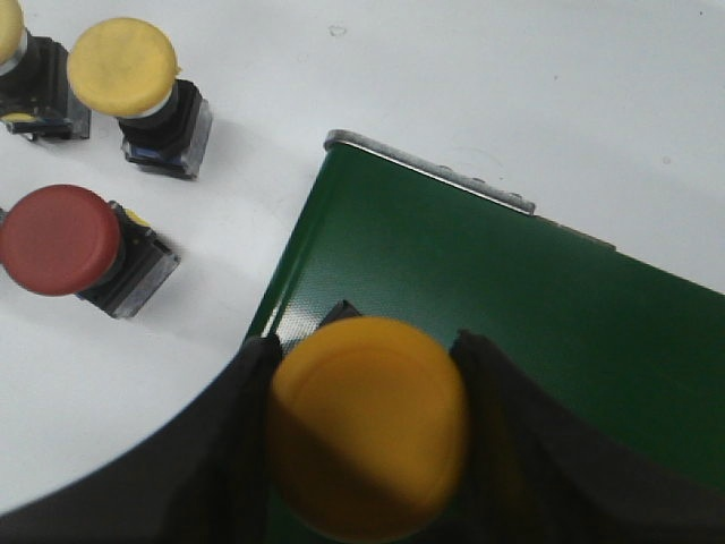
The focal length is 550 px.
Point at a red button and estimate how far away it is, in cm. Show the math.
Location: (61, 232)
Opposite edges: (60, 185), (60, 294)
Size in pixels = 294 - 185 = 109 px
Real size ≈ 3.6 cm
Distance from the camera = focal length * real size / size in pixels = 550 * 3.6 / 109 = 18.2 cm
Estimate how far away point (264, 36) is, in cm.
28.6
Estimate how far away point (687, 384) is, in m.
0.194
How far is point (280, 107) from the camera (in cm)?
27.9
